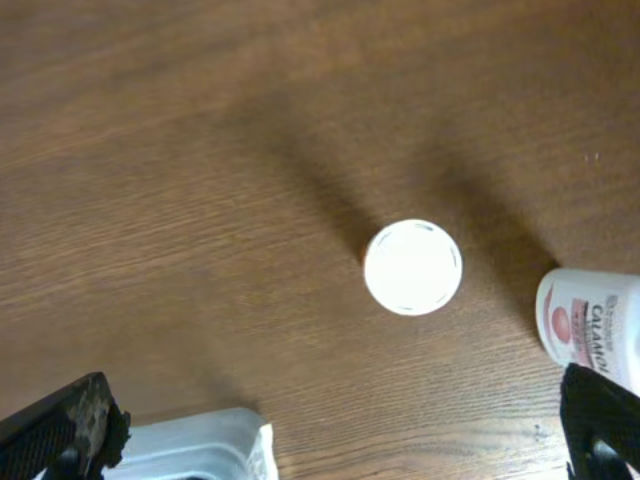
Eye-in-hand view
| the white lotion bottle seen at (596, 327) camera depth (cm) | 21.2 |
| grip width for the white round cap seen at (414, 267) (cm) | 3.6 |
| measured distance the white lotion bottle seen at (596, 327) to the white round cap seen at (414, 267) (cm) | 12.2 |
